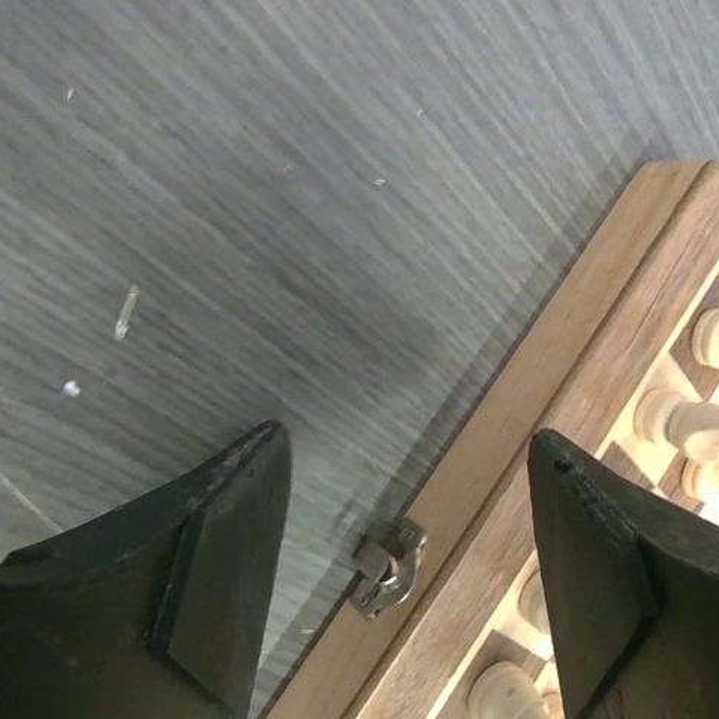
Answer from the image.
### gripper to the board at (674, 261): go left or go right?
right

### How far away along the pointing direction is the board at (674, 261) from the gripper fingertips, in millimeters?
54

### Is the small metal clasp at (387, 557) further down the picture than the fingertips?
yes

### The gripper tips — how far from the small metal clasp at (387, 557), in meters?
0.037

